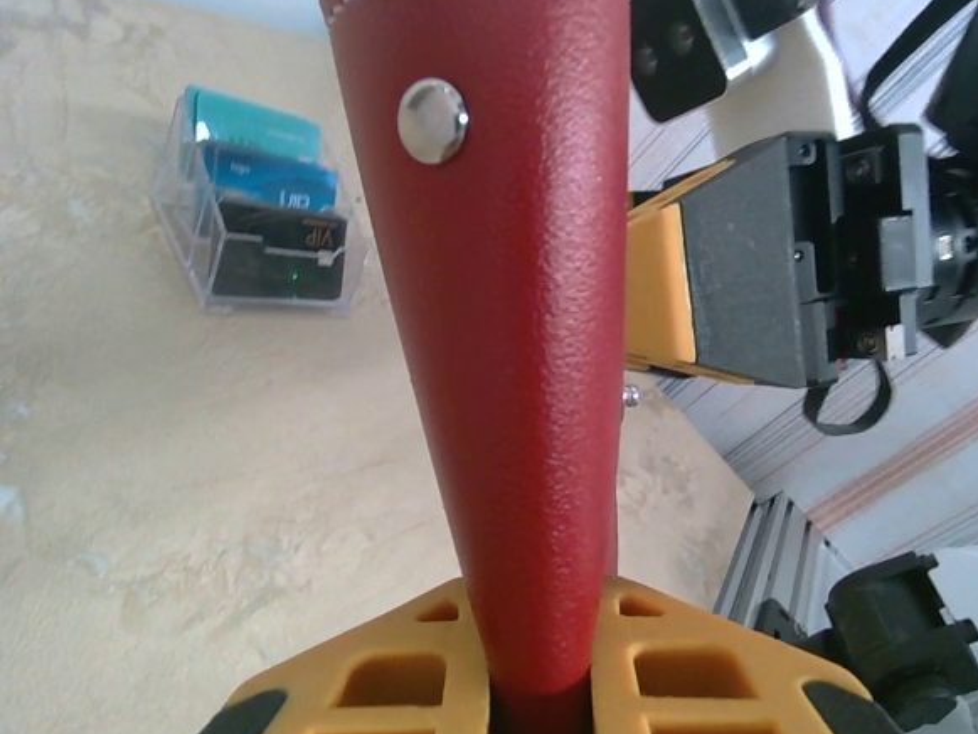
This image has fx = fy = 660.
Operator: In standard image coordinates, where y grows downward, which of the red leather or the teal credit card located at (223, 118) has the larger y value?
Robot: The red leather
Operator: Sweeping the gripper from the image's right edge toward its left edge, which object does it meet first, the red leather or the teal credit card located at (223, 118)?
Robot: The red leather
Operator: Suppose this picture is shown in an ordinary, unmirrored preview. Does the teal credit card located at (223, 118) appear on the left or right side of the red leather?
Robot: Left
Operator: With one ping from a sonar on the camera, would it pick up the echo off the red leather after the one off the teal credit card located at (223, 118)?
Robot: No
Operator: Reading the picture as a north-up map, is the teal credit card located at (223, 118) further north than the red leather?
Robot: Yes
